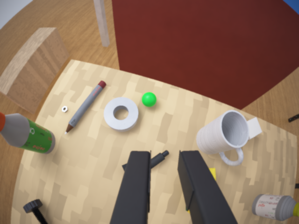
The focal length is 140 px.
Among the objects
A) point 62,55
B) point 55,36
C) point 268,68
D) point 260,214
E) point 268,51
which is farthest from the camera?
point 62,55

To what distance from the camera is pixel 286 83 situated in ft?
5.320

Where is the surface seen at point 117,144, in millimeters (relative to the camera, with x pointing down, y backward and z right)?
(66, -271, -65)

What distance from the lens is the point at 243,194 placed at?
0.245m

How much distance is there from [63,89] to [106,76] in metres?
0.118

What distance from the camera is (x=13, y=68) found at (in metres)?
0.766

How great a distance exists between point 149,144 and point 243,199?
0.273 m

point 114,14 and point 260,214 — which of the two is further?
point 114,14

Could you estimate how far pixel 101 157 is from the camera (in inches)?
10.17

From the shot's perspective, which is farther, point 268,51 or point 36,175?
point 268,51

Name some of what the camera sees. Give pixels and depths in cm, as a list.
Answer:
- nut (66, 110): 28.0 cm
- block (253, 128): 26.5 cm
- ball (149, 99): 28.1 cm
- bottle (26, 134): 16.4 cm
- plug (159, 158): 25.3 cm
- mug (231, 132): 24.9 cm

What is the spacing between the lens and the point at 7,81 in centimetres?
71.6

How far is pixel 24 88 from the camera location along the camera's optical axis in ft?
2.840

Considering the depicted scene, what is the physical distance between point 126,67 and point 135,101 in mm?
564

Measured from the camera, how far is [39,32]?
0.941 meters

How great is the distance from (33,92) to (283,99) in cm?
318.6

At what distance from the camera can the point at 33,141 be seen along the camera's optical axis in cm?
18.5

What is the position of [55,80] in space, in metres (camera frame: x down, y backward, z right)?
(-0.328, -1.229, -0.993)
